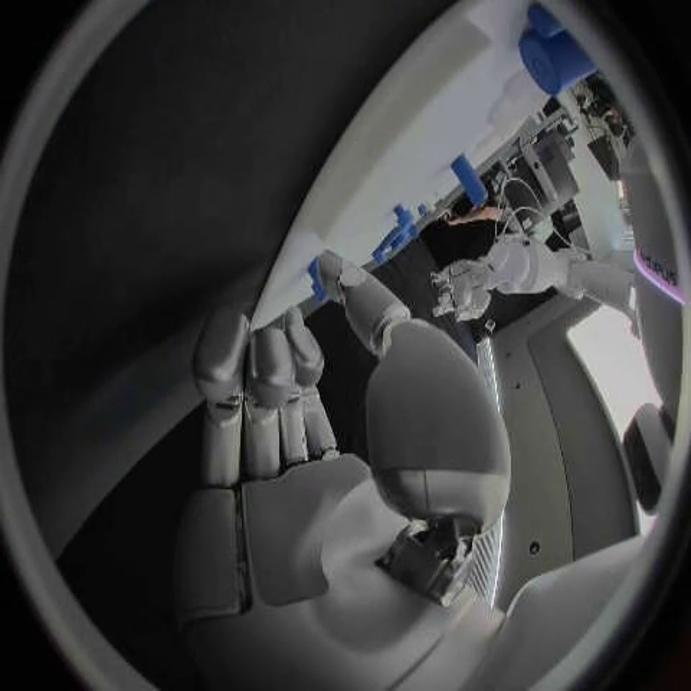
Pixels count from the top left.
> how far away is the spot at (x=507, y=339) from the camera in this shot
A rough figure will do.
about 81 inches
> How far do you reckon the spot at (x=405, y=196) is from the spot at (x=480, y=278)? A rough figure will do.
about 13 inches
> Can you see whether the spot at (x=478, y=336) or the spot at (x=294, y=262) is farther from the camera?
the spot at (x=478, y=336)
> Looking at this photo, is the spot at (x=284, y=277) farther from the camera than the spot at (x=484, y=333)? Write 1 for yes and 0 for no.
0
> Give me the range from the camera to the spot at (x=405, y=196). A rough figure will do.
about 5 inches
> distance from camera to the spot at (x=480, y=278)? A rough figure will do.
about 14 inches
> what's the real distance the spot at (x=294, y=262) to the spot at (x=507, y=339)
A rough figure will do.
about 118 inches
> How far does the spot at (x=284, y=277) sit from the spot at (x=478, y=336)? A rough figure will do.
about 129 inches
